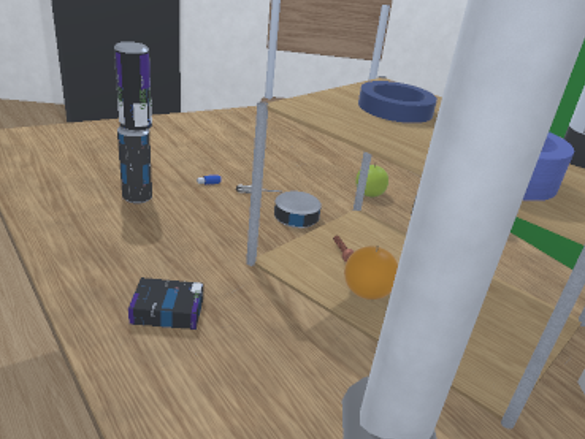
Q: is the can at (297,209) behind the box at (167,303) depth-wise
A: yes
Q: Let me know the depth of the spot at pixel (294,279). In mm, please.
A: 851 mm
Q: distance from camera to the spot at pixel (360,355)? In mm, please.
A: 723 mm
Q: Can you tell how far the spot at pixel (419,431) is from the camera? In mm, please.
A: 439 mm
Q: Which is the more faraway one, the spot at pixel (308,209) or the spot at pixel (484,59)?
A: the spot at pixel (308,209)
Q: Looking at this photo, what's the depth of the spot at pixel (70,168)? In mm, please.
A: 1110 mm
Q: Estimate depth: the spot at pixel (509,246). In mm, please.
A: 1028 mm
